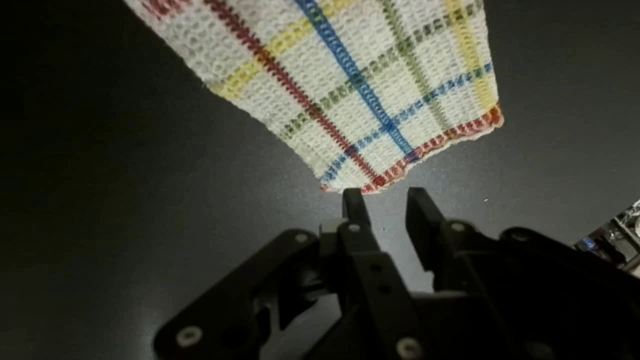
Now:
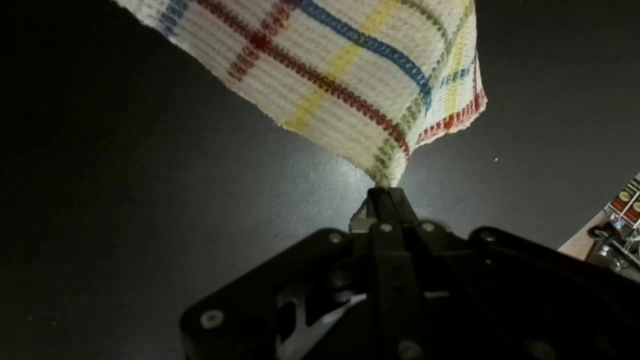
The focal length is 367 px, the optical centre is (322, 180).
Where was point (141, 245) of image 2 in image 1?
[108, 289]
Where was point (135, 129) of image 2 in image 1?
[85, 203]
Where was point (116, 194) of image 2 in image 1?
[73, 254]
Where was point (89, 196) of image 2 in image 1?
[45, 257]
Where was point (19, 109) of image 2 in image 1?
out of view
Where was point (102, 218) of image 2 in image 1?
[62, 273]
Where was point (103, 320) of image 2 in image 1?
[78, 342]
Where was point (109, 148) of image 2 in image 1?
[59, 220]
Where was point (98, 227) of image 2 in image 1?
[60, 279]
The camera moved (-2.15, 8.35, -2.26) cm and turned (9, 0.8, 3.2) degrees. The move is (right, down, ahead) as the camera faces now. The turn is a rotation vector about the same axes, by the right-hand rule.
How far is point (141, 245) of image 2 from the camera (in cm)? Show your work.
Same point in image 1: (108, 289)
Lens distortion: small
With the camera's turn undone = (108, 289) rotated by (-9, -0.8, -3.2) degrees = (95, 370)
Parallax in y = 370 - 245 = 125 px
Pixels from centre = 370 - 180 = 190 px
Depth = (focal length · move down - pixels from centre · move ahead) / parallax = (367 · 8.35 - 190 · (-2.26)) / 125 = (3064.45 - (-429.4)) / 125 = 3493.85 / 125 = 28.0 cm
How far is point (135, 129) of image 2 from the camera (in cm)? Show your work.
Same point in image 1: (85, 203)
Lens distortion: small
With the camera's turn undone = (85, 203) rotated by (-9, -0.8, -3.2) degrees = (75, 276)
Parallax in y = 276 - 129 = 147 px
Pixels from centre = 276 - 180 = 96 px
Depth = (focal length · move down - pixels from centre · move ahead) / parallax = (367 · 8.35 - 96 · (-2.26)) / 147 = (3064.45 - (-216.96)) / 147 = 3281.41 / 147 = 22.3 cm
